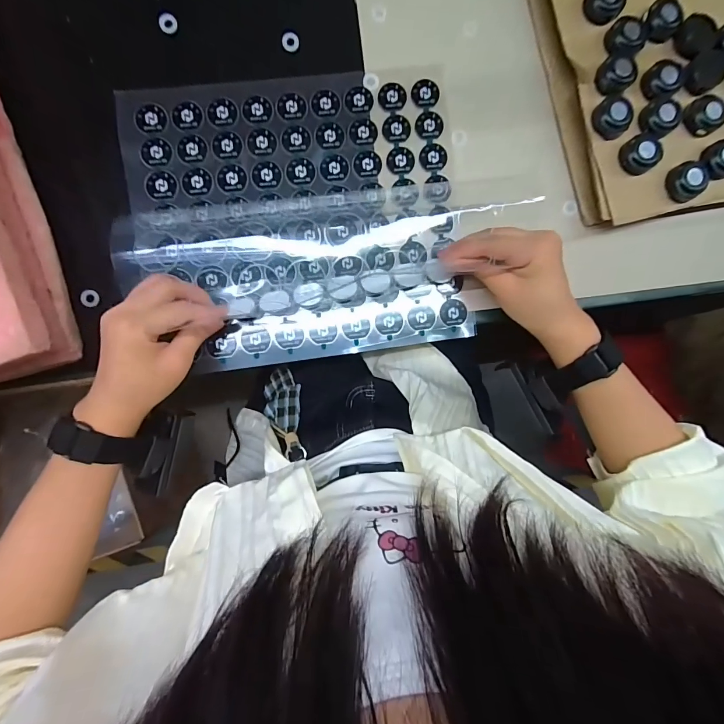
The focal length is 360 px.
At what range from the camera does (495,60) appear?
315 mm

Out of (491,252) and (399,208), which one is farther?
(399,208)

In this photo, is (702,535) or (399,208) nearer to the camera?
(702,535)

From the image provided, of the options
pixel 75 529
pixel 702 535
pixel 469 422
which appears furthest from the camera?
pixel 469 422

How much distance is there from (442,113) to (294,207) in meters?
0.155

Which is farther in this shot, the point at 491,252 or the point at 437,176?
the point at 437,176

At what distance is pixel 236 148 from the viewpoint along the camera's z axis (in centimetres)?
30.4

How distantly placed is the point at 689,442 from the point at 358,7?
441 mm

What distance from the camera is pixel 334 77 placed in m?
0.309

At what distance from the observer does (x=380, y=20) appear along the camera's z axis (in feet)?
1.009

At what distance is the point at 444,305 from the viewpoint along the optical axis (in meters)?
0.318

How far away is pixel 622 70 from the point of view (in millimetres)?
291

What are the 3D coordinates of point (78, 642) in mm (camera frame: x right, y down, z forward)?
(-161, 159, 203)

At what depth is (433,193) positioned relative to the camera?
1.032ft

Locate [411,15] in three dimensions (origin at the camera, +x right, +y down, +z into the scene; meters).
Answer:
(0.043, -0.301, 0.311)

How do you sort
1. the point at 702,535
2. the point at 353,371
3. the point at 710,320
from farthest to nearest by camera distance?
the point at 710,320 → the point at 353,371 → the point at 702,535

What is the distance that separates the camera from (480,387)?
1.618ft

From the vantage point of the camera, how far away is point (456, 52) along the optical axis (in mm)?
315

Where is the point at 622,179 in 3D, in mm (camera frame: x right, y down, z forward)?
(221, -155, 304)

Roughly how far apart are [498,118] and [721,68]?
18.3 centimetres

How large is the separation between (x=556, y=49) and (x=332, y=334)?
31.6 centimetres

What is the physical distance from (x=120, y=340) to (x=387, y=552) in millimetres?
223

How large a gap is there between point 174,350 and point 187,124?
0.638 ft
